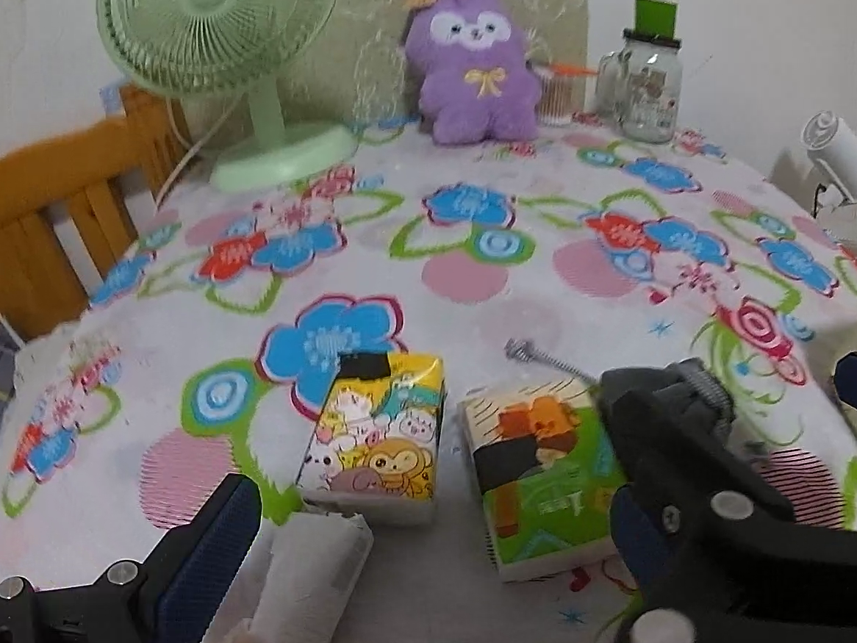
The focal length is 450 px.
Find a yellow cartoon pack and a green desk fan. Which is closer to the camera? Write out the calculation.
Yellow cartoon pack: at (377, 439), depth ≈ 17.1 cm
Green desk fan: at (223, 9), depth ≈ 25.3 cm
Compare the depths: 17.1 < 25.3
Answer: yellow cartoon pack
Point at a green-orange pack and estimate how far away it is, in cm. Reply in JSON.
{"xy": [539, 487], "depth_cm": 15.1}
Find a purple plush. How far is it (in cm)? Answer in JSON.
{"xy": [476, 65], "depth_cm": 41.4}
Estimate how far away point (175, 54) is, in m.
0.271
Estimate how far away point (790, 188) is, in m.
0.680
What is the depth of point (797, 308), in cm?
24.5
